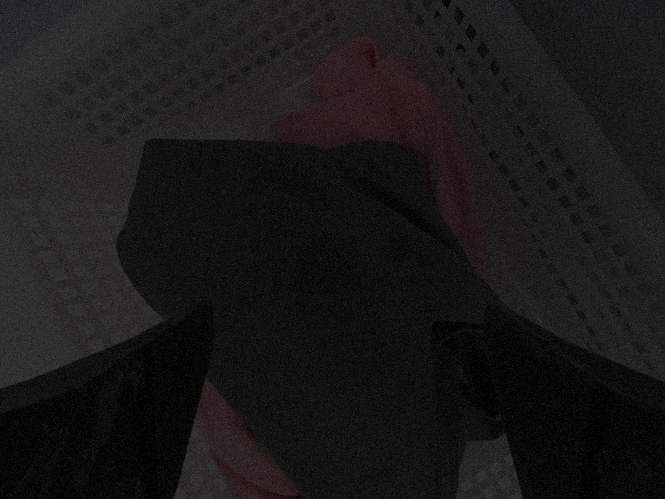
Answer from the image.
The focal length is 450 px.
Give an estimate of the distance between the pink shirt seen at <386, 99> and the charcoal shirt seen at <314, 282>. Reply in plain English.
Around 12.1 centimeters, point to point.
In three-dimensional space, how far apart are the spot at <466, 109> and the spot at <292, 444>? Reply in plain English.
Somewhere around 20.2 centimeters.
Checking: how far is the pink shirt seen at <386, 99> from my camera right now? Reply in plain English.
I'd say 25.4 centimeters.
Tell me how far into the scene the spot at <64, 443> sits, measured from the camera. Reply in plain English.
About 7.5 centimeters from the camera.
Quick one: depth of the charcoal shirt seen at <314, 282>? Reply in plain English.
Looks like 19.7 centimeters.
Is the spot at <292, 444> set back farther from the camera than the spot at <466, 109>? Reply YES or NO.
NO
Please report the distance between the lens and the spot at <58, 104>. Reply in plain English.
Around 24.3 centimeters.
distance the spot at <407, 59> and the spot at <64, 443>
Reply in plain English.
They're about 25.5 centimeters apart.
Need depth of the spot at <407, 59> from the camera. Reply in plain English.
The depth is 26.6 centimeters.
